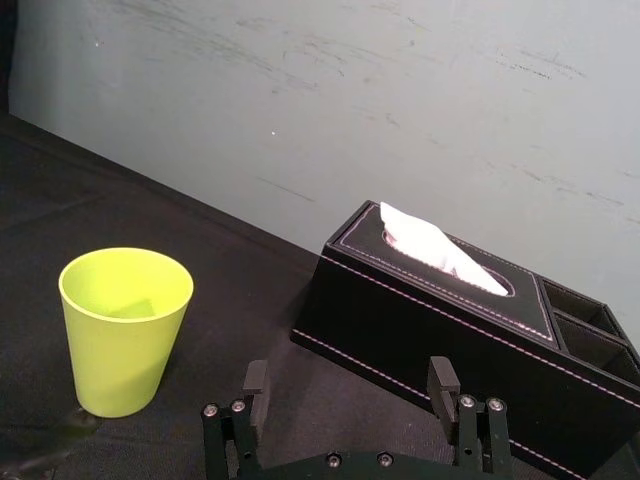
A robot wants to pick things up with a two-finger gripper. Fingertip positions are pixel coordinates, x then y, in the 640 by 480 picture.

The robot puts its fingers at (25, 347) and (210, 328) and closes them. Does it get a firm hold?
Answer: Yes

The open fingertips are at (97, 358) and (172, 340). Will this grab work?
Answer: No

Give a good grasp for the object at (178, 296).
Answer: [[33, 322], [205, 323]]

